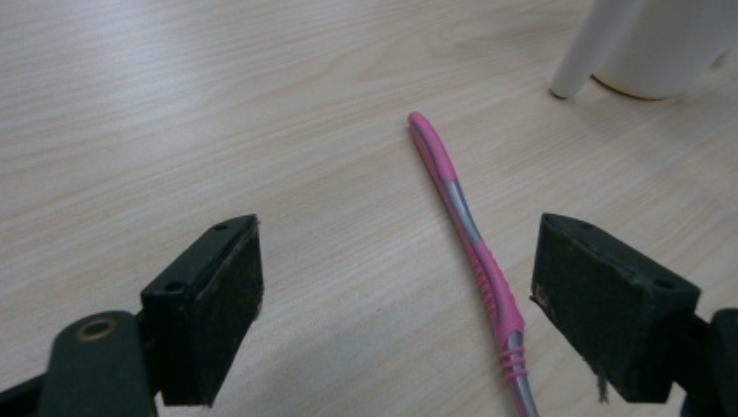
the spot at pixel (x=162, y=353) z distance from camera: 6.4 centimetres
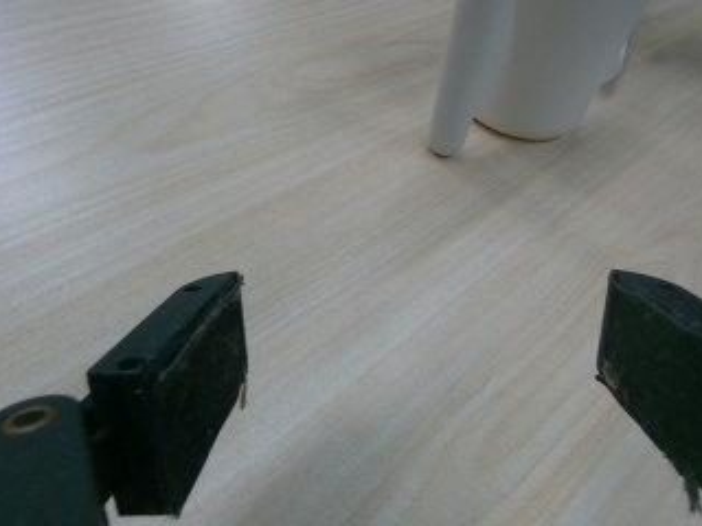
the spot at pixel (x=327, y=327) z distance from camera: 16.4 centimetres
